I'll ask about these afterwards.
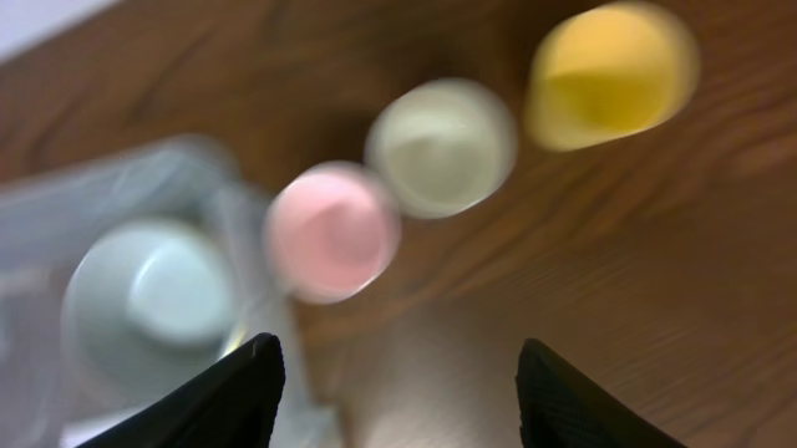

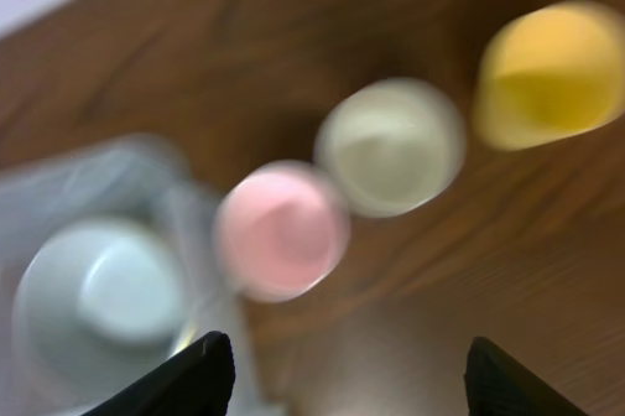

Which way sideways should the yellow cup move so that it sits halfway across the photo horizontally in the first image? left
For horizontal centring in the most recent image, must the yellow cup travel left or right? left
